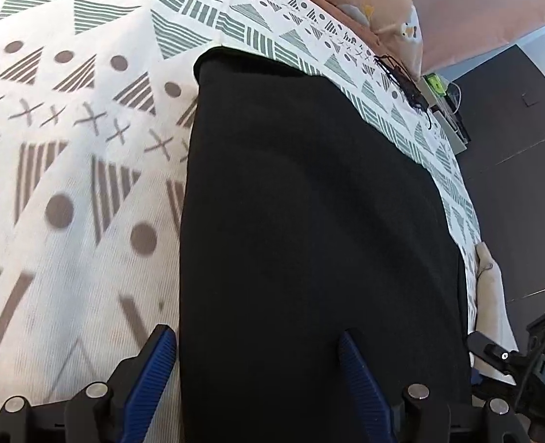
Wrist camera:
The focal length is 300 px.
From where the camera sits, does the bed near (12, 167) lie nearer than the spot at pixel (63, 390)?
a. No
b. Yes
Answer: a. No
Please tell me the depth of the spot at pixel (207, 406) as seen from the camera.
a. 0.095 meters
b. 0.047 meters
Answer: a. 0.095 meters
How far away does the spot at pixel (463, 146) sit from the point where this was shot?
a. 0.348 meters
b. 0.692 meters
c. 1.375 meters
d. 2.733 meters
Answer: c. 1.375 meters
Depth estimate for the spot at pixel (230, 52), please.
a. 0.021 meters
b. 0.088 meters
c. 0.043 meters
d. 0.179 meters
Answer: d. 0.179 meters
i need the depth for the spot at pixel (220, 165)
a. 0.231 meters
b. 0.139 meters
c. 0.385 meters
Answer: b. 0.139 meters
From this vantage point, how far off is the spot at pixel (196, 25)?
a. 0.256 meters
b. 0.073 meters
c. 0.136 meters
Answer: a. 0.256 meters
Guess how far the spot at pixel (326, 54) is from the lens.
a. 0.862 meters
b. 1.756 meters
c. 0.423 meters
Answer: c. 0.423 meters
